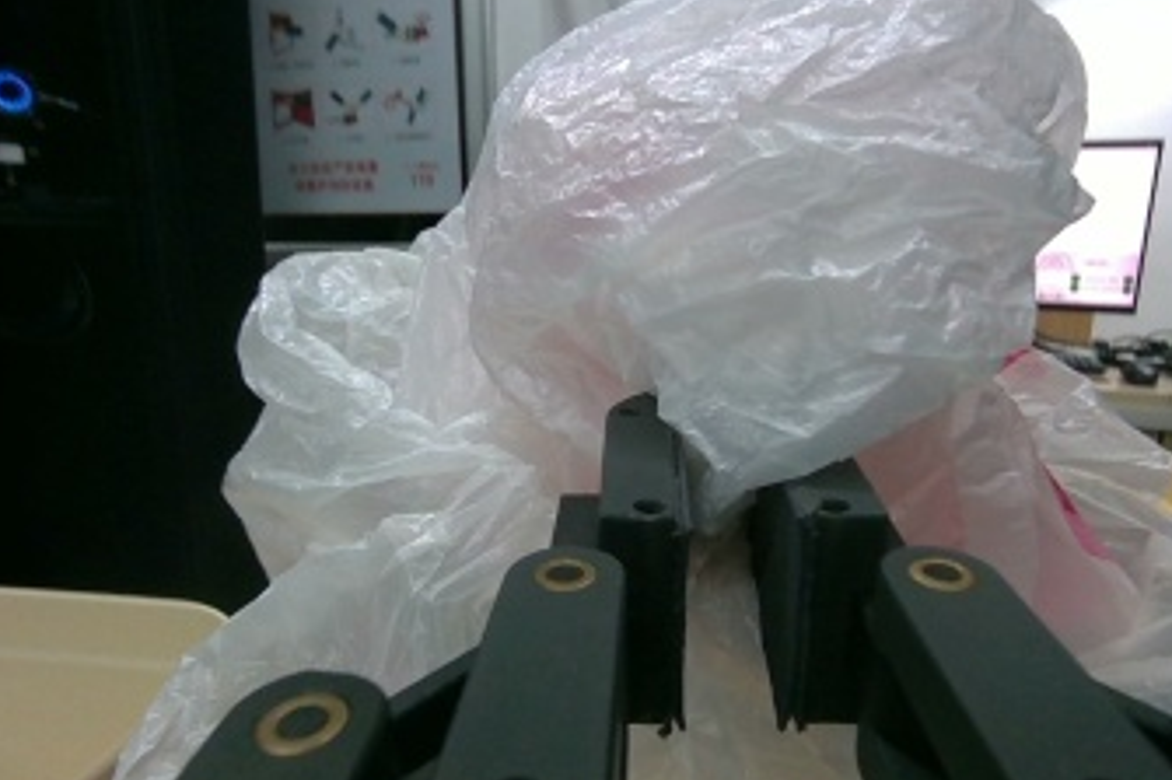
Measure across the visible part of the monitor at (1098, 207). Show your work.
Real size ~ 32.9 cm
Endpoints: (1083, 308), (1109, 142)
Size in pixels = sqrt((1109 - 1083)**2 + (308 - 142)**2) = 168 px
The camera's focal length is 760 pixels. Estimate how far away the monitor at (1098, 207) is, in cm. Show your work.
Depth = focal length * real size / size in pixels = 760 * 32.9 / 168 = 148.8 cm
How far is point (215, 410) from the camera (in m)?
1.528
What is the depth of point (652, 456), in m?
0.099
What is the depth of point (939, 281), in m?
0.102
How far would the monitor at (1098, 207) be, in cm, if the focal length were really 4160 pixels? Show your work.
Depth = focal length * real size / size in pixels = 4160 * 32.9 / 168 = 814.7 cm
